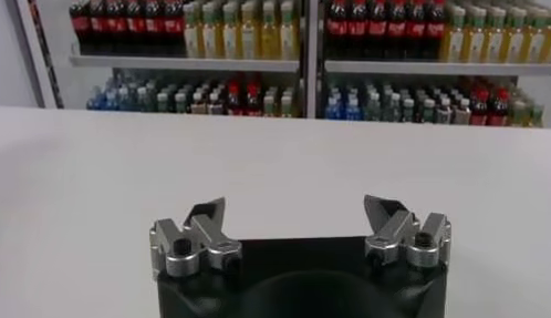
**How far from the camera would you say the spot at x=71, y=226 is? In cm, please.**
Around 37.0 cm.

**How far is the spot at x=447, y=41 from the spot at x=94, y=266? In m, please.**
I'd say 1.366 m.

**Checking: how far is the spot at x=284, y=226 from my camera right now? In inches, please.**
It's 14.2 in away.

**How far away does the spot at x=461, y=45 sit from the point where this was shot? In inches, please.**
I'd say 51.2 in.

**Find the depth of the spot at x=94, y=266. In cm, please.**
Around 31.9 cm.

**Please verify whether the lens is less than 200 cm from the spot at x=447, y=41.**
Yes

